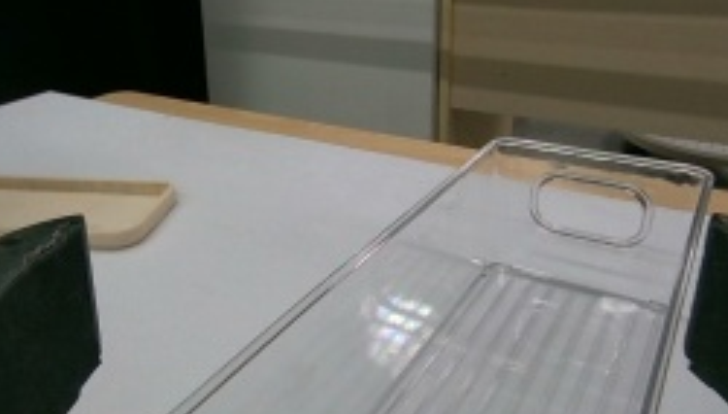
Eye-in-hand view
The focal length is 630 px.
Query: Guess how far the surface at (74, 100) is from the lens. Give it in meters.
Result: approx. 0.672 meters
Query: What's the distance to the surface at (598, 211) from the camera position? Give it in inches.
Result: approx. 11.9 inches
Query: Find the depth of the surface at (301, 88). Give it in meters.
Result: approx. 1.801 meters
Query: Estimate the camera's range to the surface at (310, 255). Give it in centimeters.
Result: approx. 36.6 centimeters
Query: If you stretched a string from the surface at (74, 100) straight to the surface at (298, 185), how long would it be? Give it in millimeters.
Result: approx. 357 millimeters
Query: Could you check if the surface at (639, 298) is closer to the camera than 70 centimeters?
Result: yes
